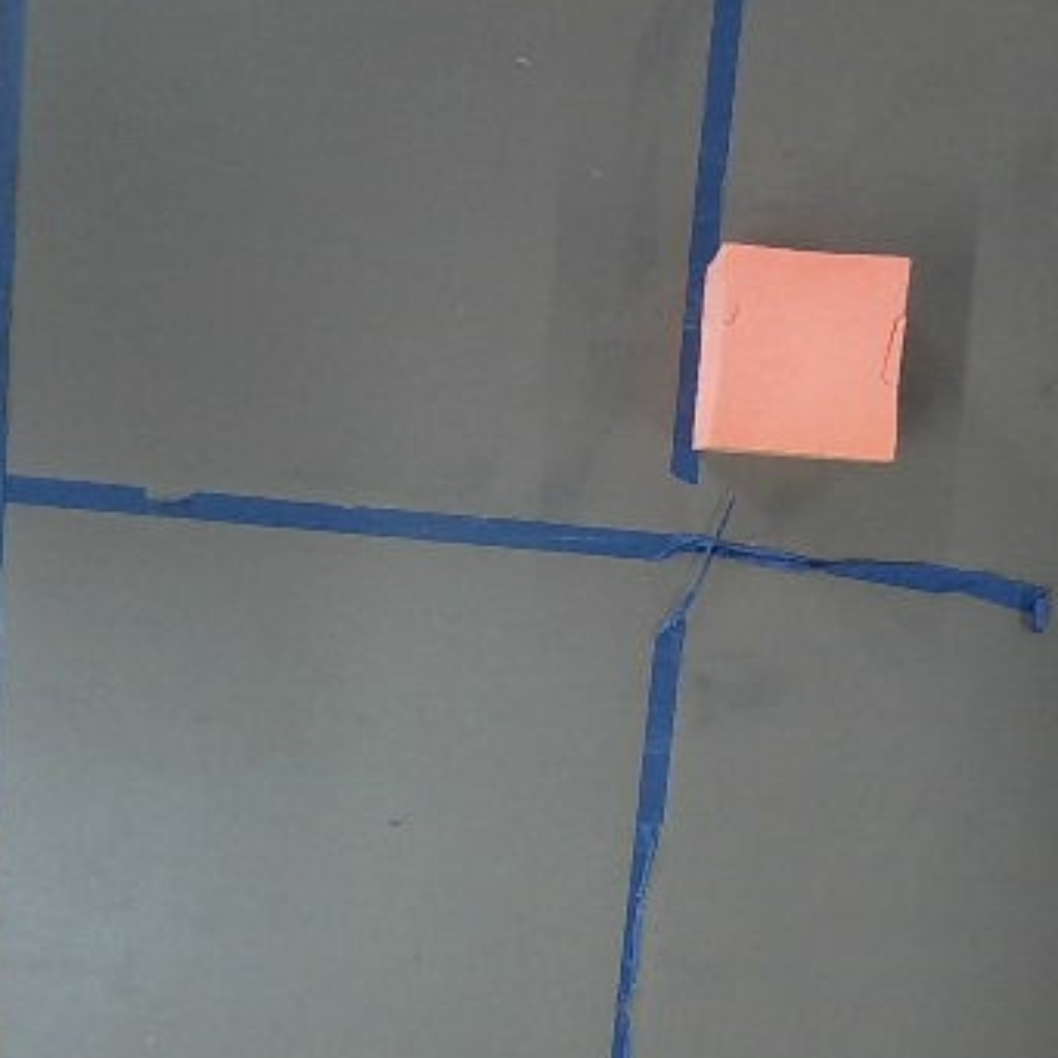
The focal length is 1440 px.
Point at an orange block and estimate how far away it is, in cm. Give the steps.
Location: (802, 327)
Endpoints: (792, 454), (810, 253)
Apparent size = sqrt((810 - 792)^2 + (454 - 253)^2) = 202 px
Real size ≈ 6.1 cm
Depth = focal length * real size / apparent size = 1440 * 6.1 / 202 = 43.5 cm
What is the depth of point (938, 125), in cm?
48.7
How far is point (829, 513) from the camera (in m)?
0.51
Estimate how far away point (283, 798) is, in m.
0.52
